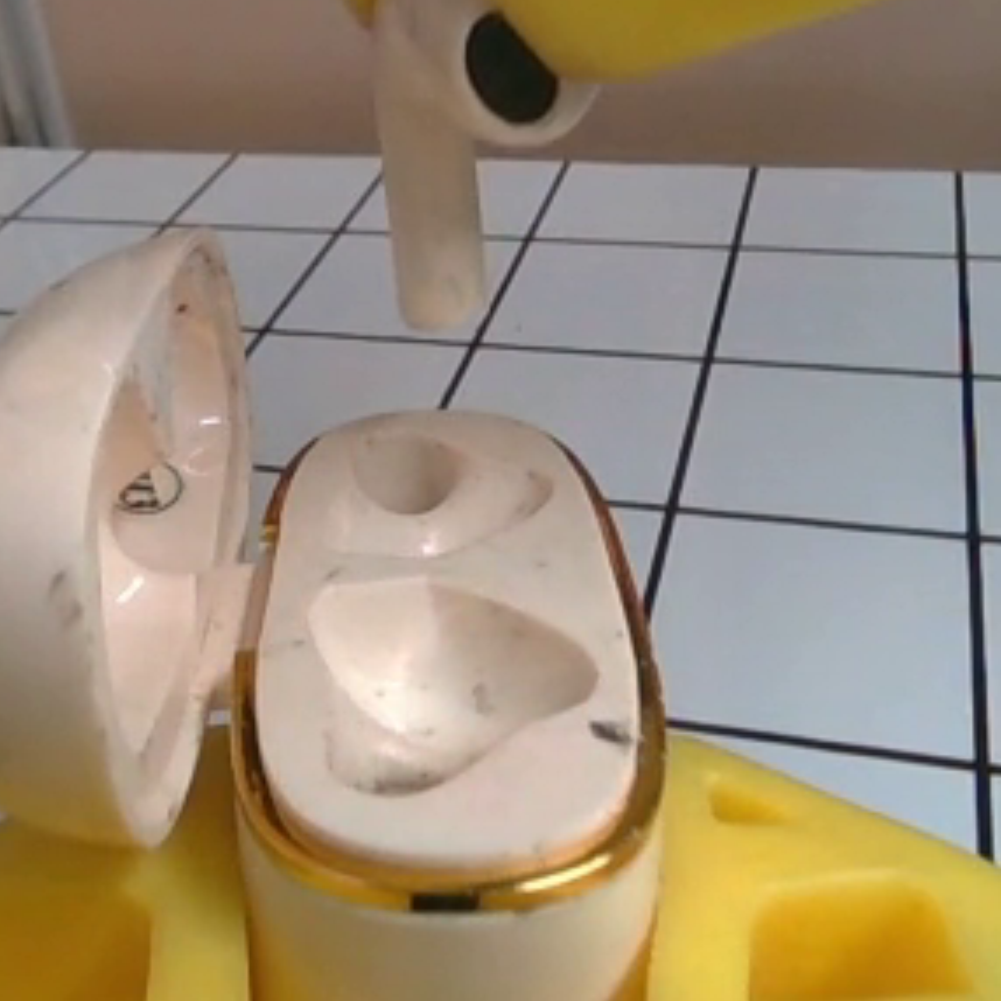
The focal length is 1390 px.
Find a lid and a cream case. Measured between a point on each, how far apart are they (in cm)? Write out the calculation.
Lid: at (57, 596), depth ≈ 6.0 cm
Cream case: at (425, 659), depth ≈ 7.7 cm
Gap across the image ≈ 1.8 cm
Depth gap = 7.7 − 6.0 = 1.7 cm
Distance = √(gap across the image² + depth gap²) = √(1.8² + 1.7²) = 2.5 cm
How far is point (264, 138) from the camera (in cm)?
88.5
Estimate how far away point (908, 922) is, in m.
0.069
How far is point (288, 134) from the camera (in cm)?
87.7
